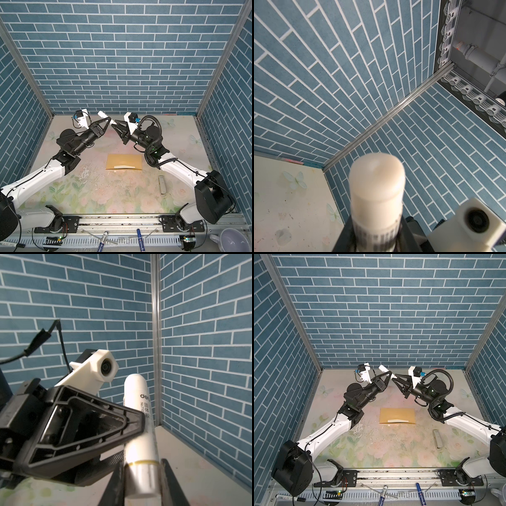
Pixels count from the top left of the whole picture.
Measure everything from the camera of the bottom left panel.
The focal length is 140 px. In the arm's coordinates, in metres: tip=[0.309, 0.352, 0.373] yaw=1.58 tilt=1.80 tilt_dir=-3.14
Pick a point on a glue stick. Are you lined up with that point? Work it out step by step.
Glue stick: pixel (141, 448)
Where the gripper would land if lowered vertically: (139, 467)
Gap right in the image ≈ 0.002 m
Gap up in the image ≈ 0.004 m
Image right, in the arm's axes = (cos(yaw), sin(yaw)) = (cos(1.58), sin(1.58)) = (-0.009, 1.000)
Image up, in the arm's axes = (-sin(yaw), cos(yaw)) = (-1.000, -0.009)
Move = gap right * image right + gap up * image up = 0.002 * (-0.009, 1.000) + 0.004 * (-1.000, -0.009) = (-0.004, 0.002) m
Target = tip + move = (0.309, 0.352) + (-0.004, 0.002) = (0.305, 0.354) m
Length of the move = sqrt((-0.004)^2 + 0.002^2) = 0.004 m
Lined up (within 0.02 m)? 0.004 < 0.02, so yes
